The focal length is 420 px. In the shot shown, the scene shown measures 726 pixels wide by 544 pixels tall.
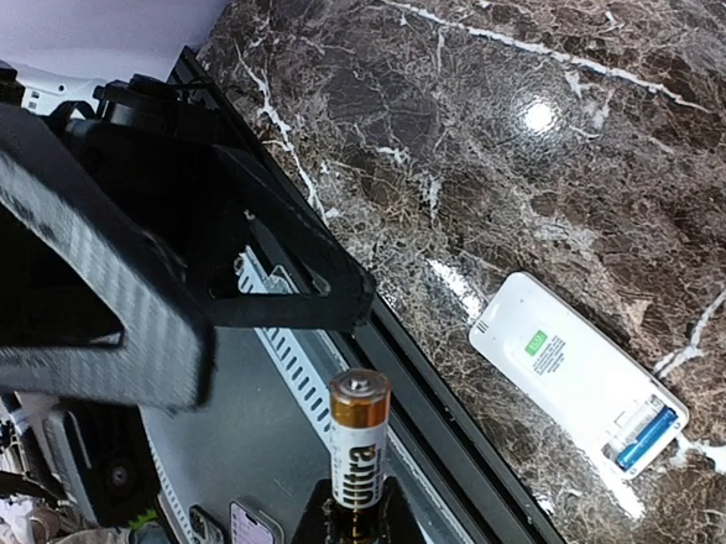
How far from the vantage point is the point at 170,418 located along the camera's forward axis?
51.2cm

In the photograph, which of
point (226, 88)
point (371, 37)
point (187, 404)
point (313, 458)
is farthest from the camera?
point (226, 88)

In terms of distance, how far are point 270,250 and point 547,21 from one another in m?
0.301

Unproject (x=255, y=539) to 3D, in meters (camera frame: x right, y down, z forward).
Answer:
(-0.116, 0.290, 0.387)

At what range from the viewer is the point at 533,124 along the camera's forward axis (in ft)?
0.801

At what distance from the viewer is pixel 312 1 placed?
0.373 metres

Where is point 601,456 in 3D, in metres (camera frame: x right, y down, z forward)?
(0.136, 0.104, 0.199)

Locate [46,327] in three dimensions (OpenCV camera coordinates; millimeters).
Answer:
(-85, 14, 91)

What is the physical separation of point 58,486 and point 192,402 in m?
0.121

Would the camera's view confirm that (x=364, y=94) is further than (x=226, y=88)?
No

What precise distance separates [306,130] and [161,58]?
348mm

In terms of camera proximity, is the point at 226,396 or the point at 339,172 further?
the point at 226,396

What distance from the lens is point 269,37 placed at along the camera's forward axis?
16.24 inches

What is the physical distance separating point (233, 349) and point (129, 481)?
29.4cm

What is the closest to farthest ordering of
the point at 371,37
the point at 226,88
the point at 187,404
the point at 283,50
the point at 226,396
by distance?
the point at 187,404, the point at 371,37, the point at 283,50, the point at 226,396, the point at 226,88

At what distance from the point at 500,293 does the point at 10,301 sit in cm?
23.1

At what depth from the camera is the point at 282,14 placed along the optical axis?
0.401m

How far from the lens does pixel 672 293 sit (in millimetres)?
192

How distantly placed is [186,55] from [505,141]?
19.79 inches

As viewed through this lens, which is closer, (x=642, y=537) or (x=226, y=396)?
(x=642, y=537)

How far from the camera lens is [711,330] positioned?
0.579 feet

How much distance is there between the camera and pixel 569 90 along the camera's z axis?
229mm

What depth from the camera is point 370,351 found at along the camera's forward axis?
316 mm
